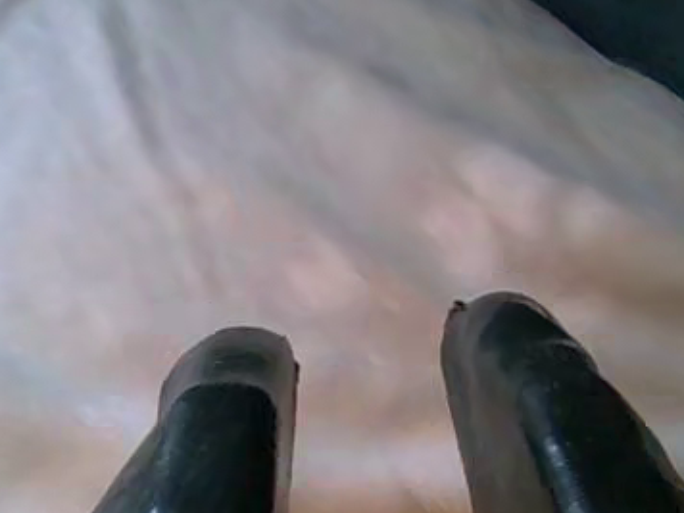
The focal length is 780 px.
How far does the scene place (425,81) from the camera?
31.1 centimetres

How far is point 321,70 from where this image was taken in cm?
29.4

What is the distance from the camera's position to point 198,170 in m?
0.248

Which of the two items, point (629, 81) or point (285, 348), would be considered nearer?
point (285, 348)

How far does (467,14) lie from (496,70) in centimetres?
4.7

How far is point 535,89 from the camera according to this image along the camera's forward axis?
31.7cm

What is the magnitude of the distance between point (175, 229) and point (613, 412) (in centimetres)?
17.9

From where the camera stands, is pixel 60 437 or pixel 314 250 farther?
pixel 314 250

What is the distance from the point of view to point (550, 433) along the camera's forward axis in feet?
0.210

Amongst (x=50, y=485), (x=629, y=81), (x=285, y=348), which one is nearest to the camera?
(x=285, y=348)

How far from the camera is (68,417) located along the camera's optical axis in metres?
0.183

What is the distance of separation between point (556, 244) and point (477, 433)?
0.526 feet

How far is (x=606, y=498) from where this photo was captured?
0.058m

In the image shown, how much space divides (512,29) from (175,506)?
1.094ft

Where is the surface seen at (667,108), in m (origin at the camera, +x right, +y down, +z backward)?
(0.127, -0.057, -0.302)

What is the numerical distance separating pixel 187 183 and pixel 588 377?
189 mm

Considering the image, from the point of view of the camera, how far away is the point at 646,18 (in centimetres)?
31.2

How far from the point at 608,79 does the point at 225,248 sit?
189 millimetres

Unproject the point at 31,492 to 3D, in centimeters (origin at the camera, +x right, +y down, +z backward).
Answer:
(-7.0, 5.3, -17.1)

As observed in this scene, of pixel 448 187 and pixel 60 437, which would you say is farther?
pixel 448 187

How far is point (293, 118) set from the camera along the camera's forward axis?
0.271m

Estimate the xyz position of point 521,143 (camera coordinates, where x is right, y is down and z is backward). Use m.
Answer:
(0.065, -0.041, -0.284)

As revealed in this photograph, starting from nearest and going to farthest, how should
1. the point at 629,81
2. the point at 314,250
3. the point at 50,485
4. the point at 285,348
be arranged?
the point at 285,348 < the point at 50,485 < the point at 314,250 < the point at 629,81
